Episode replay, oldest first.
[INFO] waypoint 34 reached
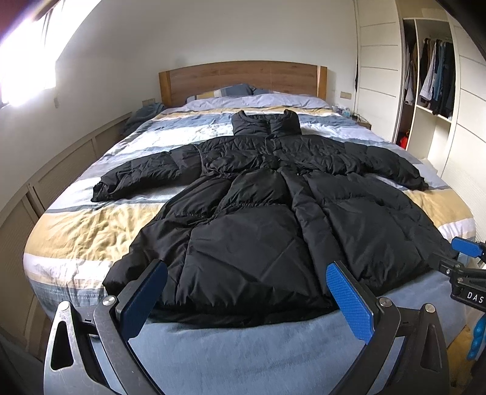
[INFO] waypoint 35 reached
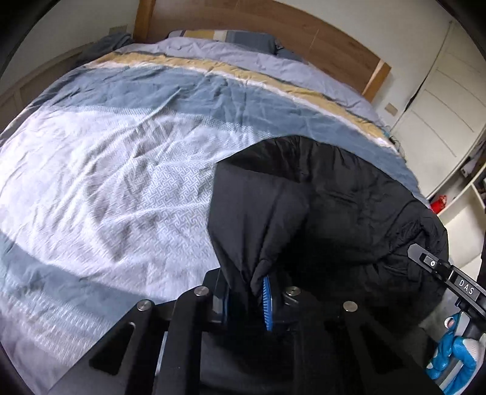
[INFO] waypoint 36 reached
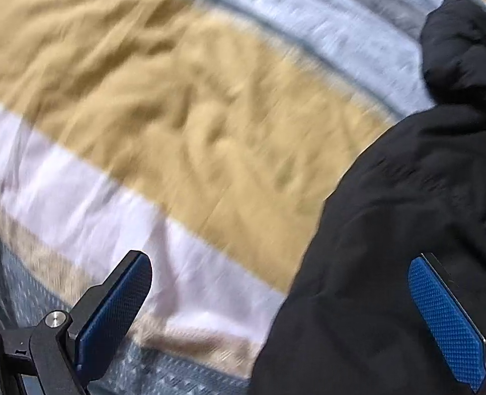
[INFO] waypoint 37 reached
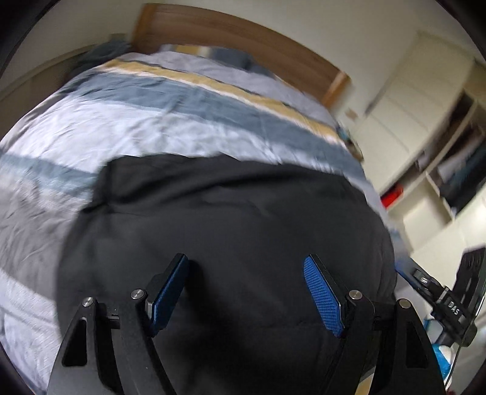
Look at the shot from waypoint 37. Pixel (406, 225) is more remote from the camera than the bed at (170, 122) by 95.5 cm.
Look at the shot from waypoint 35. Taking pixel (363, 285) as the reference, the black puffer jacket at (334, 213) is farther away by 4.1 cm.
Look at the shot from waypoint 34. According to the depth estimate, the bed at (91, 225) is 35.6 cm from the camera.
